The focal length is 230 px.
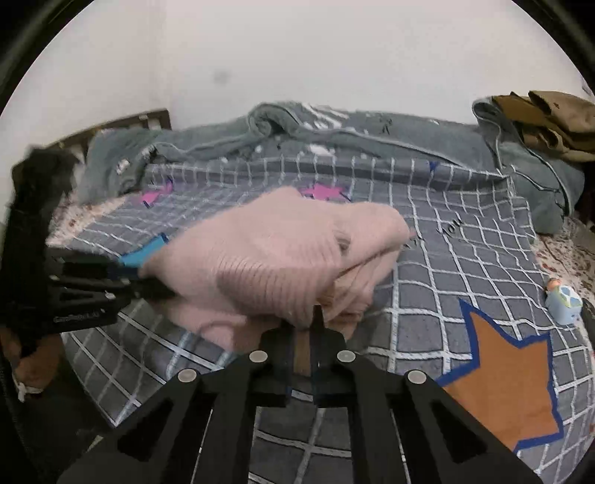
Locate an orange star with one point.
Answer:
[508,379]

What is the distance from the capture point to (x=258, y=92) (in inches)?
32.09

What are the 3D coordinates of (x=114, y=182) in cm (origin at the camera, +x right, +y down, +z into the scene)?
(-70.6, -26.8, 61.9)

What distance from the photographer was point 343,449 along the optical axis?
0.103 m

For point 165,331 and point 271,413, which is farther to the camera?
point 165,331

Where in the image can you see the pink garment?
(275, 253)

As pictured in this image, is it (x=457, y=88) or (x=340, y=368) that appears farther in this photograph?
(x=457, y=88)

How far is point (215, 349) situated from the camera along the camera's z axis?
16.4cm

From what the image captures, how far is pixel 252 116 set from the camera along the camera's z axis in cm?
53.9

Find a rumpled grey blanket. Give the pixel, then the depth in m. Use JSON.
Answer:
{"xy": [335, 137], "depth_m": 0.493}

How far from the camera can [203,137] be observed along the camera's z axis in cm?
61.3

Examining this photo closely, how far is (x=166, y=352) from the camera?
162 mm

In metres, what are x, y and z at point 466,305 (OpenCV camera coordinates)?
(0.153, 0.048, 0.170)

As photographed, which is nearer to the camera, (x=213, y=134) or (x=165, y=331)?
(x=165, y=331)

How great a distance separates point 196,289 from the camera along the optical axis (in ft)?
0.453

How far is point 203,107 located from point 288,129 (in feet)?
2.470

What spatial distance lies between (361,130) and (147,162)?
0.661 m

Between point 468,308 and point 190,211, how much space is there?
0.478 meters

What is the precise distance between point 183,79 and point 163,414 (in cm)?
140.9

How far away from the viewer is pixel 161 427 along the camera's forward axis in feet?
0.153
